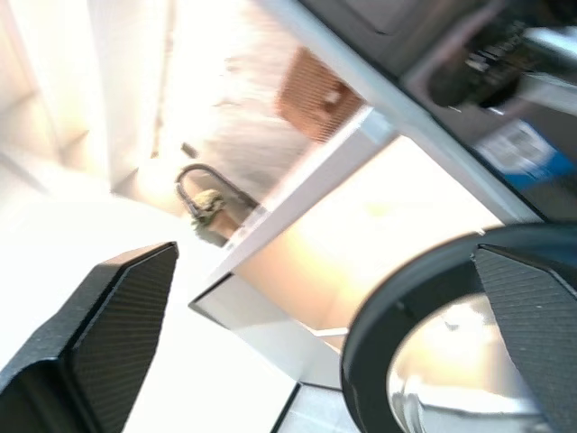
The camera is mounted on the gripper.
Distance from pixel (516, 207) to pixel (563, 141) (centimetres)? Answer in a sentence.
The distance from pixel (563, 141) to pixel (516, 207) is 8.5 cm.
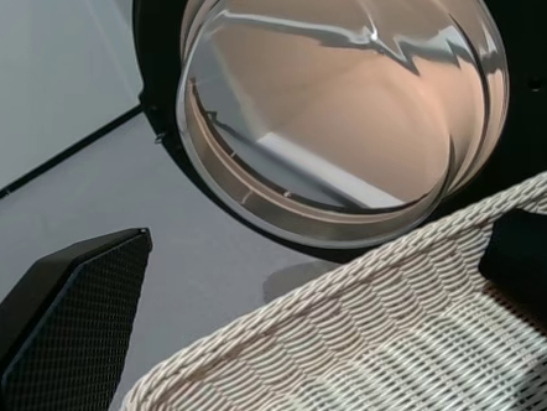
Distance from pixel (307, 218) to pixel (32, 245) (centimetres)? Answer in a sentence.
The distance from pixel (32, 245) to pixel (307, 218) is 110.1 cm.
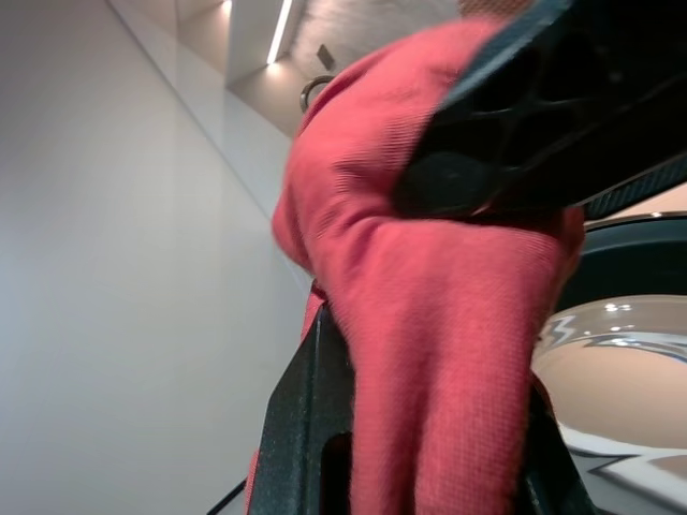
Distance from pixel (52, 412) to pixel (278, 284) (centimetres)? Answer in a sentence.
The distance from pixel (278, 284) to pixel (52, 412) is 90.4 cm.
